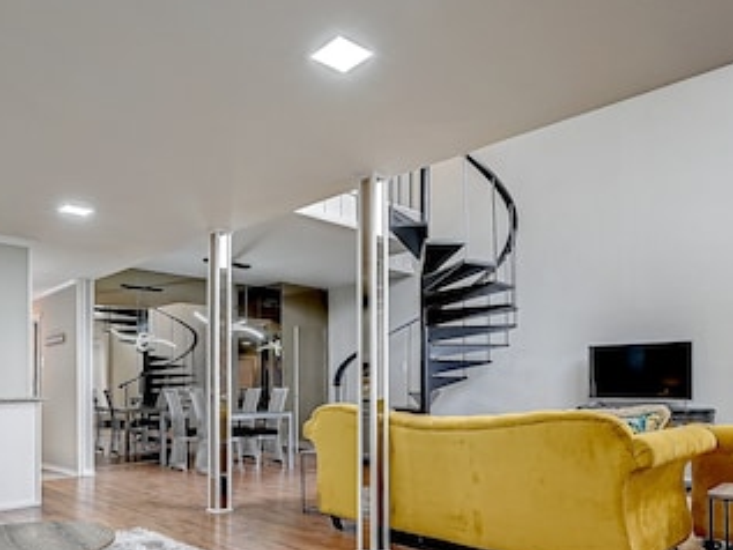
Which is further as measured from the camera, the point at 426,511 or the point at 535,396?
the point at 535,396

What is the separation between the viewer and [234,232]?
6213 millimetres

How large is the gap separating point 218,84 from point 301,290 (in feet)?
24.6

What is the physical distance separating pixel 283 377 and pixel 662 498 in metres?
7.36

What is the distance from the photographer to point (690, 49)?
262cm

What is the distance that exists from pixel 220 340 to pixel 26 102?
9.06 feet

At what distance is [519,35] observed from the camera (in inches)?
98.7

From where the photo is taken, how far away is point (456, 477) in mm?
3582

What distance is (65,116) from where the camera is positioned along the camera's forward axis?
324 centimetres

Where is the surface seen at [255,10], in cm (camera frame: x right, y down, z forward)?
(-39, -91, 233)

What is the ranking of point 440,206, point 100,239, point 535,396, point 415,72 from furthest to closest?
point 440,206 → point 535,396 → point 100,239 → point 415,72

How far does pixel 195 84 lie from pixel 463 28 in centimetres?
119

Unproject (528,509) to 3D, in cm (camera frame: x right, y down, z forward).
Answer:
(81, 119, 322)

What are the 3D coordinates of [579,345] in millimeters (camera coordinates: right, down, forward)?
(2229, 759, 6853)

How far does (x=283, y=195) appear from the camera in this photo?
4.64 meters

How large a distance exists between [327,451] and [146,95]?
257cm

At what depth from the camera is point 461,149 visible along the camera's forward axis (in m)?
3.78

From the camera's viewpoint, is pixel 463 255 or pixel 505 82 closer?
pixel 505 82

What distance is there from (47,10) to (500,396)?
6169 mm

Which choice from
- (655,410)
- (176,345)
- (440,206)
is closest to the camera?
(655,410)

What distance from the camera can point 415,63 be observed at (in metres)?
2.73

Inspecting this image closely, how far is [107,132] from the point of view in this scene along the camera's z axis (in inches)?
137

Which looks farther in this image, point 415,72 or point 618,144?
point 618,144
